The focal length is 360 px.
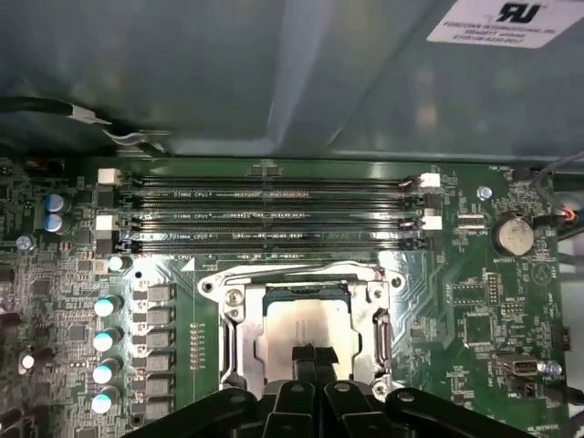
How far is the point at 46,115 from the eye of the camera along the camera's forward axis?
12.6 cm

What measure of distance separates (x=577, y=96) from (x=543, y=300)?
124 millimetres

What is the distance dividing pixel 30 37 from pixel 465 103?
13.1 centimetres

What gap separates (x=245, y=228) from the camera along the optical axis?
0.587 ft

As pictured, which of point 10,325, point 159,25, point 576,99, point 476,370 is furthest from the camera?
point 476,370

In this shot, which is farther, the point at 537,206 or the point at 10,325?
the point at 537,206

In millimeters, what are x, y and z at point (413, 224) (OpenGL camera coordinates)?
(61, -1, -181)

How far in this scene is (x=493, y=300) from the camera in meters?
0.194

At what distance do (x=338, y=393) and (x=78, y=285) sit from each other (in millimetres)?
130

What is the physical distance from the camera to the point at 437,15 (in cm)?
7.8

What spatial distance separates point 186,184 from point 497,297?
0.572ft

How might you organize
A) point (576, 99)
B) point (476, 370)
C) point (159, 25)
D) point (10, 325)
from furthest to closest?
point (476, 370) > point (10, 325) > point (576, 99) > point (159, 25)

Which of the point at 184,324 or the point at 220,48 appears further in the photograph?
the point at 184,324

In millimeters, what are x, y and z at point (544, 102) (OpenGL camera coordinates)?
(89, 42, -125)

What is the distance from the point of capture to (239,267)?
0.581ft

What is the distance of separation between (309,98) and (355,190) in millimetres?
76

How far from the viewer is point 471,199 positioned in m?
0.197

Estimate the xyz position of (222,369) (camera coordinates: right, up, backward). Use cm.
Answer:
(-3.3, -6.8, -16.8)

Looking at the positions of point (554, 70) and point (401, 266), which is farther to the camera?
point (401, 266)

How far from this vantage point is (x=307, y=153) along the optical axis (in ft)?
0.597

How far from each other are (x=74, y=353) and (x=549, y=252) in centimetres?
25.2

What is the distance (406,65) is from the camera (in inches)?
3.87

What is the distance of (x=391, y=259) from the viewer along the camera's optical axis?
188 mm
